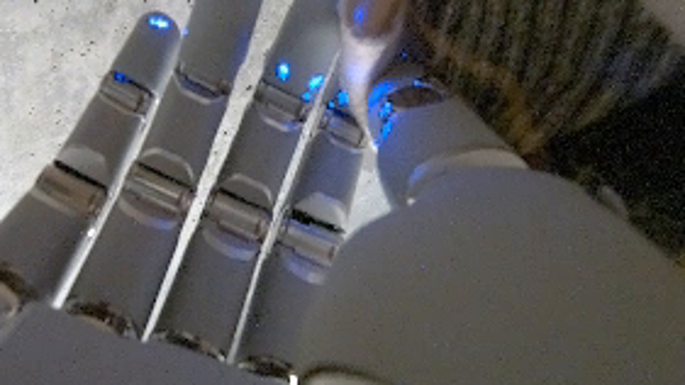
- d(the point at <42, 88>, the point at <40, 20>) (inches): 2.7
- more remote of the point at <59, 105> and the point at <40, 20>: point at <59, 105>
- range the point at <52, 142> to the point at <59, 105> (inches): 1.8
